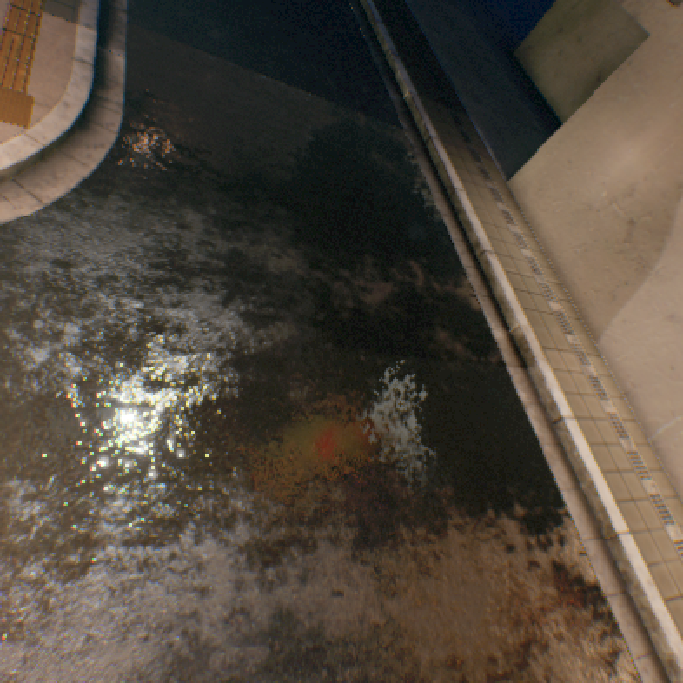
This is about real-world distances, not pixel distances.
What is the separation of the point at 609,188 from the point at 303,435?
21.4 feet

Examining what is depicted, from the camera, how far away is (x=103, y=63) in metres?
6.49

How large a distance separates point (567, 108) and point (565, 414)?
11.0m

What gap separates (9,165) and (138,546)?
3.41m

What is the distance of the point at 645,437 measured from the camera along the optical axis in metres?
7.82

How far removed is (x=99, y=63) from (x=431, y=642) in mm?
7035

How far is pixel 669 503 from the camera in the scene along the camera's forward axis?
7.24m

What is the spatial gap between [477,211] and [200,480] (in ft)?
21.3

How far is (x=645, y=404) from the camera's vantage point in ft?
25.8

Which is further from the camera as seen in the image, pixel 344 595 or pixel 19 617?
pixel 344 595

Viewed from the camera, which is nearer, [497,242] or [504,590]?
[504,590]

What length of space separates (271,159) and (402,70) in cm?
528

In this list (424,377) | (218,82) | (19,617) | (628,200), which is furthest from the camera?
(628,200)

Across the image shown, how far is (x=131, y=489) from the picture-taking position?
4203 mm

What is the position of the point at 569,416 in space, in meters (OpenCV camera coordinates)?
(2.89, 0.90, 7.14)

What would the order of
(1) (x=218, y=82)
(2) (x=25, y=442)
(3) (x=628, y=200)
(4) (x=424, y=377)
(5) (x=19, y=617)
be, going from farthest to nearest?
(3) (x=628, y=200), (1) (x=218, y=82), (4) (x=424, y=377), (2) (x=25, y=442), (5) (x=19, y=617)

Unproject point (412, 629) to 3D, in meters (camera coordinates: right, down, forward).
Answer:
(0.58, 2.26, 4.77)

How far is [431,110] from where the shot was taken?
10462 mm

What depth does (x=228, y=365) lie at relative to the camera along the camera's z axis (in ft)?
17.0

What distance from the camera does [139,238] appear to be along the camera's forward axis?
5403 mm

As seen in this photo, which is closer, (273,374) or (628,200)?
(273,374)

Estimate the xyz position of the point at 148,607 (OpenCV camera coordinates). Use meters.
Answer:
(-1.25, 1.69, 3.89)

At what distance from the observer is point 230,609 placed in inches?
163
